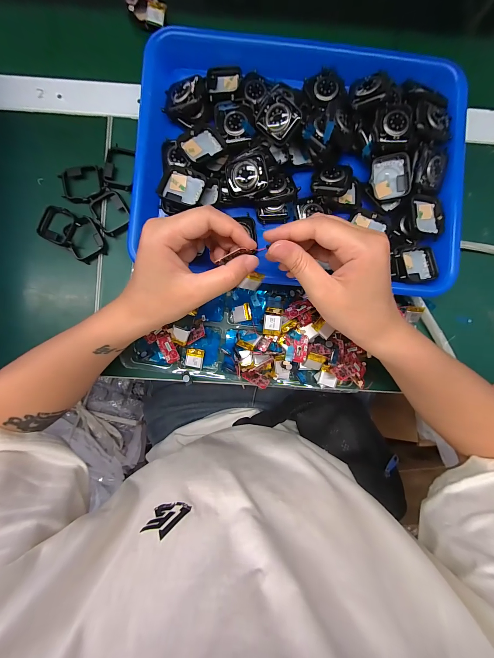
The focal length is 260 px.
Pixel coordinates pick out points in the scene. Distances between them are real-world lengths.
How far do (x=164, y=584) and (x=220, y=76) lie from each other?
0.441m

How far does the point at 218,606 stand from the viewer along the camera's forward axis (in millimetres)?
156

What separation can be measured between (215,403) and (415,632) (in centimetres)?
35.0

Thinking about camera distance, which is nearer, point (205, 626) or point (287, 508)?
point (205, 626)

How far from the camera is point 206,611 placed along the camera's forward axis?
15.3cm

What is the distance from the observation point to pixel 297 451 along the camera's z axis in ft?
1.017

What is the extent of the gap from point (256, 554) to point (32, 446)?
0.722 feet

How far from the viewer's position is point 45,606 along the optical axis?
0.498 feet

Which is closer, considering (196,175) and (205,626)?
(205,626)

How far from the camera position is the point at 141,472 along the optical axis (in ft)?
1.014

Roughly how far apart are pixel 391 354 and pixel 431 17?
2189 millimetres

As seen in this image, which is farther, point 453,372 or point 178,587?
point 453,372

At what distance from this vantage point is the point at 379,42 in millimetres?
1522

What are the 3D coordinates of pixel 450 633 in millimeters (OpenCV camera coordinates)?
(121, 181, 157)

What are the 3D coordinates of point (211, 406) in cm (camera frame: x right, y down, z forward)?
(-6.3, 13.8, 46.7)

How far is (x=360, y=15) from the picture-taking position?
1.439m

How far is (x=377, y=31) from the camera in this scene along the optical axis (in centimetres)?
148.7

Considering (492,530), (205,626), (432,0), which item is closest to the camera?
(205,626)

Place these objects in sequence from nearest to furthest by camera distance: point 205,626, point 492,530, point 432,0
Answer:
point 205,626 < point 492,530 < point 432,0

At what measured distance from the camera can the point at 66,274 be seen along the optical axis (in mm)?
295

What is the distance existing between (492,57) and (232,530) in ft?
6.855

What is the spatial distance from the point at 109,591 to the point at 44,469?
0.143 metres

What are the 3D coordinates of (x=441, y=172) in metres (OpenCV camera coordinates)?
(0.201, -0.162, 0.273)
